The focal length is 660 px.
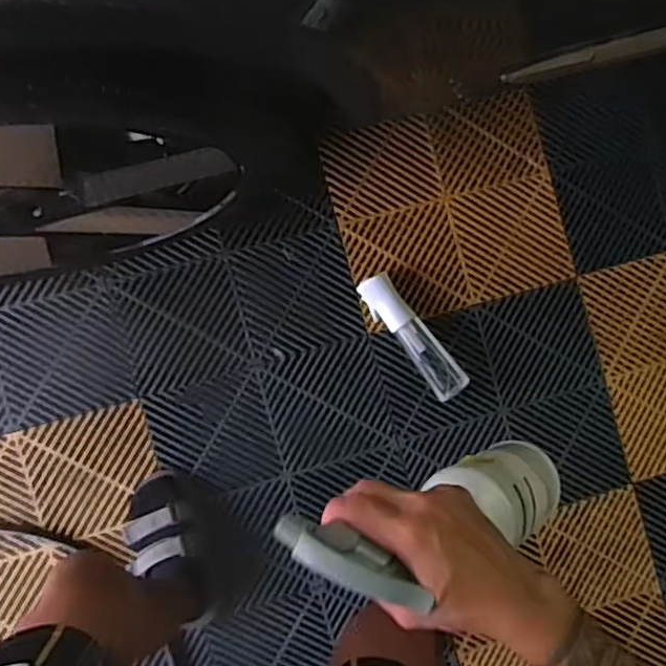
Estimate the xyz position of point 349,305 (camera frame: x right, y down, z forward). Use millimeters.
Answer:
(34, -50, 1209)

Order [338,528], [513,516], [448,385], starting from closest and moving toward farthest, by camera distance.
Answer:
1. [338,528]
2. [513,516]
3. [448,385]

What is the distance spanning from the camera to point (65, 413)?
3.964ft

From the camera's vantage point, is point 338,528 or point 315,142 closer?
point 338,528

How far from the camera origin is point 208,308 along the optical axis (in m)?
1.213

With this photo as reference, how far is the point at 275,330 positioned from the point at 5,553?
23.78 inches

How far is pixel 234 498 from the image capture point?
119.0 cm

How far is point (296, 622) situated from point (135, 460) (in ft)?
1.331

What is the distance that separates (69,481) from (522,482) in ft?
2.972

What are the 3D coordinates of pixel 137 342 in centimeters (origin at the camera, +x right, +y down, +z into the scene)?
(-33.4, 1.6, 120.2)

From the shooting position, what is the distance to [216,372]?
1.210m

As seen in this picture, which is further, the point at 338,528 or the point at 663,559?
the point at 663,559

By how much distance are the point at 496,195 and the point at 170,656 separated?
1.008 metres

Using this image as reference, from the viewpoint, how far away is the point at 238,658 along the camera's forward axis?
1.196 meters

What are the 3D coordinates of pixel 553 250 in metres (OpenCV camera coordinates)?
(0.422, -0.159, 1.218)

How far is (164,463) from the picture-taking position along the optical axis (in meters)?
1.194

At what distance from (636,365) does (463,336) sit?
1.133 ft

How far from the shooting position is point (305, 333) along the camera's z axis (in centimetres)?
120.9

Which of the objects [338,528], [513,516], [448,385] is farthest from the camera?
[448,385]

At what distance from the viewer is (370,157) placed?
1213 millimetres

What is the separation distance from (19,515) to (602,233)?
3.839 feet

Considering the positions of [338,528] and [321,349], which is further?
[321,349]

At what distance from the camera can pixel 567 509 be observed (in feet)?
4.003
